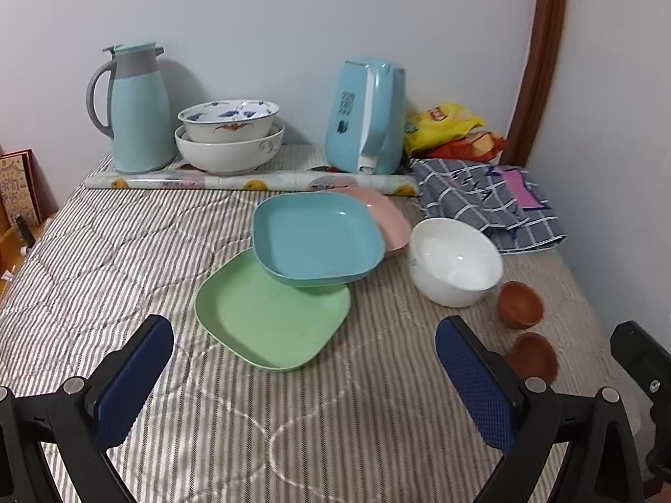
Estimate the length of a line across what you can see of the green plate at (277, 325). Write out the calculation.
Physical size ≈ 14.5 cm
Opposite edges: (200, 287), (331, 337)
Size in pixels = √((331 - 200)² + (337 - 287)²) = 140 px
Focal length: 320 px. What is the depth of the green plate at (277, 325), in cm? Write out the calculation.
Distance = focal length × physical size / size in pixels = 320 × 14.5 / 140 = 33.1 cm
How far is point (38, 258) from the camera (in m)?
0.34
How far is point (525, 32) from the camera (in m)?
0.49
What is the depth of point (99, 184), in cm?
47.5
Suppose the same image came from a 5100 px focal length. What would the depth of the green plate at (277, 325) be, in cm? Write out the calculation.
Distance = focal length × physical size / size in pixels = 5100 × 14.5 / 140 = 528.2 cm
